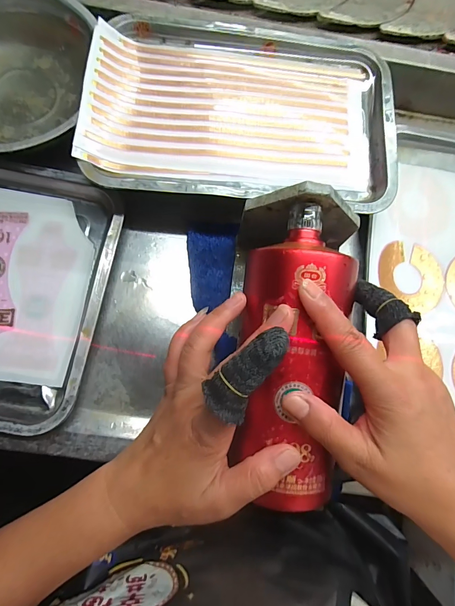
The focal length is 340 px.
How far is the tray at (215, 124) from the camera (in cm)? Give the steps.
Edges: (80, 96), (396, 126)
True span: about 32.0 cm
Apparent span = sqrt((396 - 80)^2 + (126 - 96)^2) = 317 px
Distance from the camera = focal length * true span / apparent span = 340 * 32.0 / 317 = 34.3 cm
